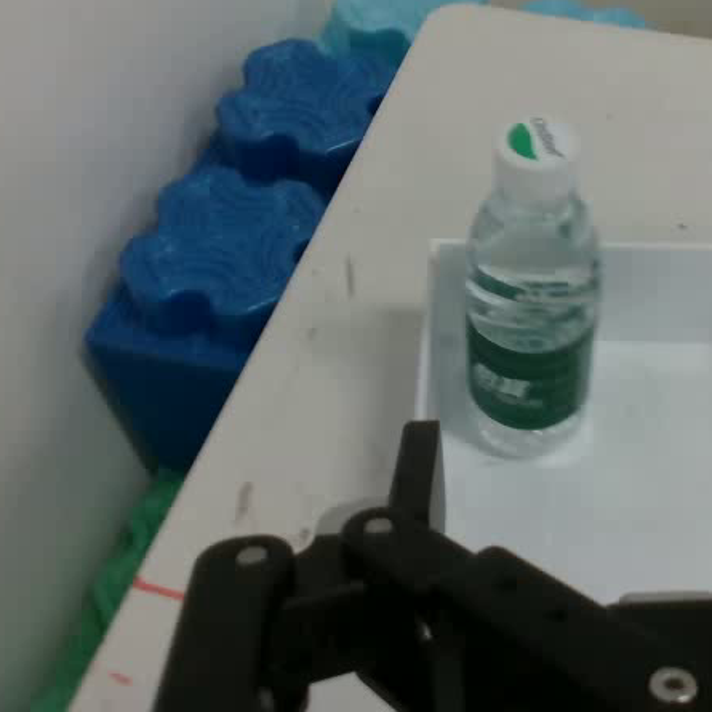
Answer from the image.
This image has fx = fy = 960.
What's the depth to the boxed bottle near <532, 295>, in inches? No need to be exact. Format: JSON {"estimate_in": 16}
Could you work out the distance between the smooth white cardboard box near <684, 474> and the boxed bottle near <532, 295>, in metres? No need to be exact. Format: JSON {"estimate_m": 0.15}
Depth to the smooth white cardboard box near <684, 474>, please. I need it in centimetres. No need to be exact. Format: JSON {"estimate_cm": 48}
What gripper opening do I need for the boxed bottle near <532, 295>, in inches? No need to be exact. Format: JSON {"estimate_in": 2}
